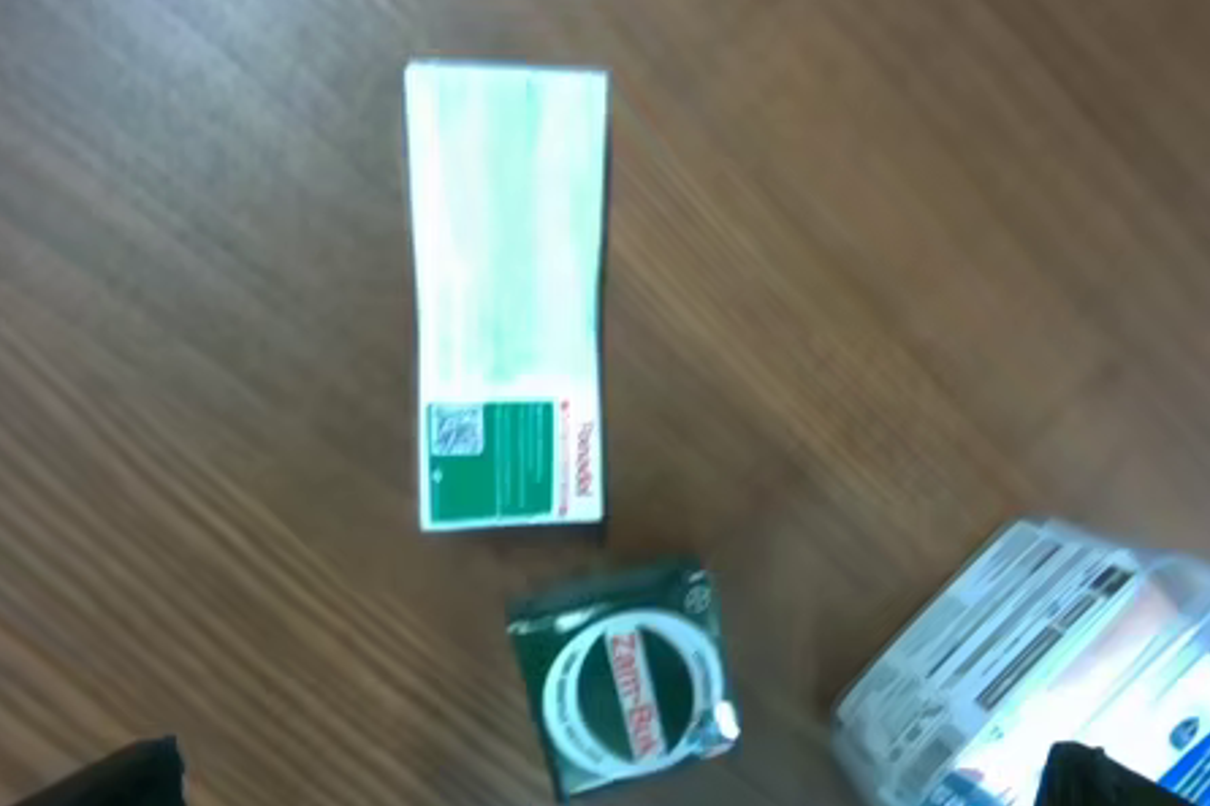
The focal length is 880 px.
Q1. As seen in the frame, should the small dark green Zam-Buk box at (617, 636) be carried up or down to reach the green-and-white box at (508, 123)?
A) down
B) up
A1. B

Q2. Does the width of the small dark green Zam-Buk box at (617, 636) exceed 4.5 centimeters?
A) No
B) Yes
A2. B

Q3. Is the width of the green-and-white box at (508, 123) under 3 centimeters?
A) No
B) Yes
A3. A

